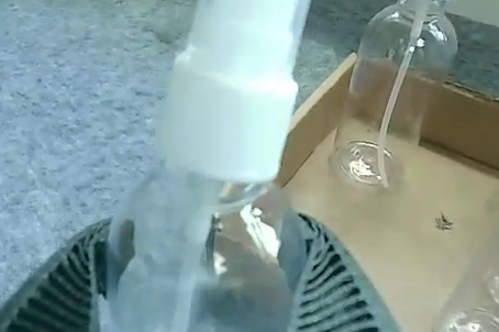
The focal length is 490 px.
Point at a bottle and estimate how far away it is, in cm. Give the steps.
Pixel: (407, 52)
Edges: (370, 22), (454, 53)
Apparent span = sqrt((454 - 370)^2 + (53 - 22)^2) = 90 px
True span: about 4.0 cm
Distance from the camera = focal length * true span / apparent span = 490 * 4.0 / 90 = 21.8 cm
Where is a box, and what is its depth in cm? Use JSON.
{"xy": [413, 252], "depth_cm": 23.8}
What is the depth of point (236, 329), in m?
0.098
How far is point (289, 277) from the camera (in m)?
0.100
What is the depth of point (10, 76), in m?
0.338
